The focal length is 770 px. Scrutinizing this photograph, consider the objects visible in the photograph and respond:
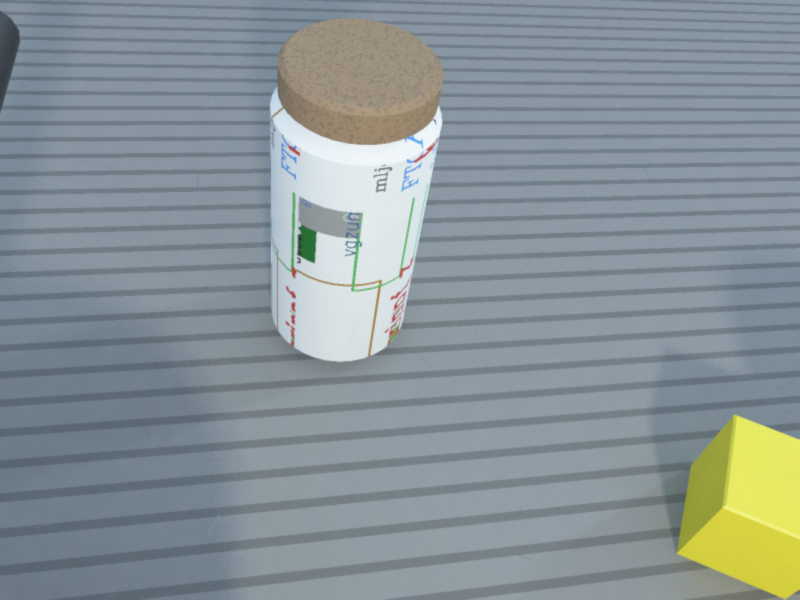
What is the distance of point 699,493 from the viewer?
304mm

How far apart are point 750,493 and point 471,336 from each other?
5.37 inches

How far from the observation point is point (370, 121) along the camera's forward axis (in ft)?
0.798

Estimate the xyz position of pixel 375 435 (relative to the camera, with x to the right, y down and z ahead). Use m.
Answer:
(-0.010, 0.057, 0.322)

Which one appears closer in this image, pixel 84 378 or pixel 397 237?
pixel 397 237

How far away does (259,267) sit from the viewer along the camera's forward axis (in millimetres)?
374

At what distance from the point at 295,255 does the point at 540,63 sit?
30.2cm

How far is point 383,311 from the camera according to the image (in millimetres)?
320

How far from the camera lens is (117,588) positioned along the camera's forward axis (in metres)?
0.270

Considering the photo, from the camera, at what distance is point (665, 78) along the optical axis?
1.742 ft

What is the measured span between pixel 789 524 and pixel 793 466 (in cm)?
2.5

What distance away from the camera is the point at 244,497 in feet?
0.975

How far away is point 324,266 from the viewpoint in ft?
0.957

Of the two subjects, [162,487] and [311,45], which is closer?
[311,45]

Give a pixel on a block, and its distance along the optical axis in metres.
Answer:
(746, 507), 0.273 metres

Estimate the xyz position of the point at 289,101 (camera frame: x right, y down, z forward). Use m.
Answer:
(-0.036, -0.065, 0.251)

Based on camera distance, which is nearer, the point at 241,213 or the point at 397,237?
the point at 397,237

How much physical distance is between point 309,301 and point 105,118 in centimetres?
20.5
